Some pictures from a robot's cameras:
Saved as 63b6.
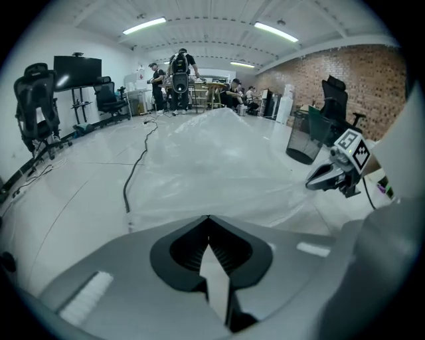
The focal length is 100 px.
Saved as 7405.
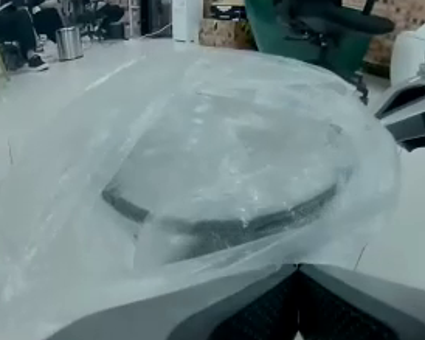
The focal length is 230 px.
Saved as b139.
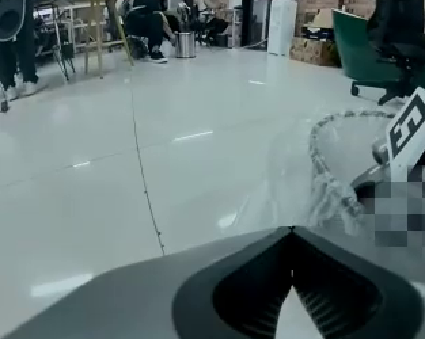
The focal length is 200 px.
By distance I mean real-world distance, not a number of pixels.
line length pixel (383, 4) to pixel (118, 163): 1.30m
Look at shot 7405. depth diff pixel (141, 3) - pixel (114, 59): 1.30m
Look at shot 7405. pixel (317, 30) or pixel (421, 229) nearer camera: pixel (421, 229)
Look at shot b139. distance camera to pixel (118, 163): 0.66m
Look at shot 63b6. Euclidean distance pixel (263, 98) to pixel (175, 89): 3.69m
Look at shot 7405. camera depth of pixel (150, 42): 2.94m
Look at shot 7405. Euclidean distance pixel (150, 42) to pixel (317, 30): 2.58m
